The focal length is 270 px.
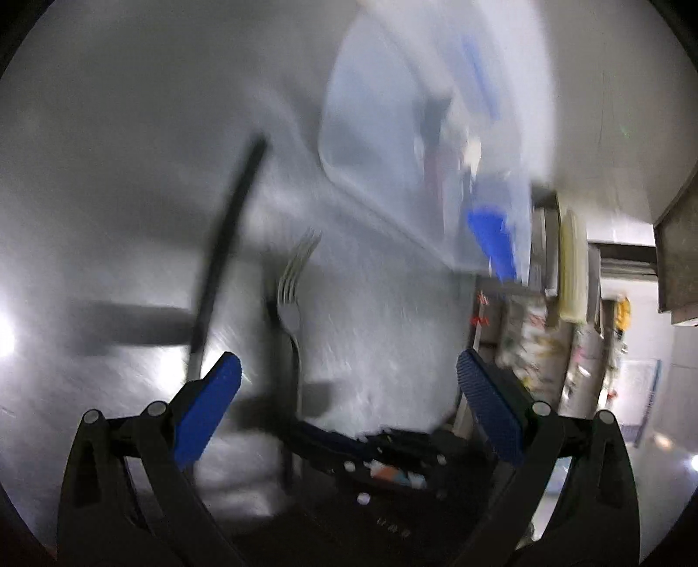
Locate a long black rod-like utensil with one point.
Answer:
[226,244]

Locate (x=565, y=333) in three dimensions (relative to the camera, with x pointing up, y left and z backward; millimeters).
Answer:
(-464, -2062, -1903)

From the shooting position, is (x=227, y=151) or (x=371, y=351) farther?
(x=371, y=351)

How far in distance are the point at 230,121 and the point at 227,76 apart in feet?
0.12

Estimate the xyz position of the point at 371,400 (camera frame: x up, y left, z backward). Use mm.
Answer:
(-123, -25, -268)

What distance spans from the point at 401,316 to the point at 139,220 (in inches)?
10.53

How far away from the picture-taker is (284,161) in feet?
0.57

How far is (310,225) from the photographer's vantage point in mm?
197

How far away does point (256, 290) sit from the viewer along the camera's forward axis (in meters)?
0.17

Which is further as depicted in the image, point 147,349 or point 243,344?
point 243,344

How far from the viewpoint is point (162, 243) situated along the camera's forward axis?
12.1 centimetres

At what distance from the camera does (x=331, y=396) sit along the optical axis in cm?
22.5

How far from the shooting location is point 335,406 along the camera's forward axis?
229 mm

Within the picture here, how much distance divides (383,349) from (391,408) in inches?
3.53

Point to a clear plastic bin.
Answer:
(392, 131)

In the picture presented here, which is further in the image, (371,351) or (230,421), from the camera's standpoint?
(371,351)

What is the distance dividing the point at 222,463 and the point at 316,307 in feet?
0.47

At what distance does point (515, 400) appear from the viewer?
2.67 inches

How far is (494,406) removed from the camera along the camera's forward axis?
0.242ft
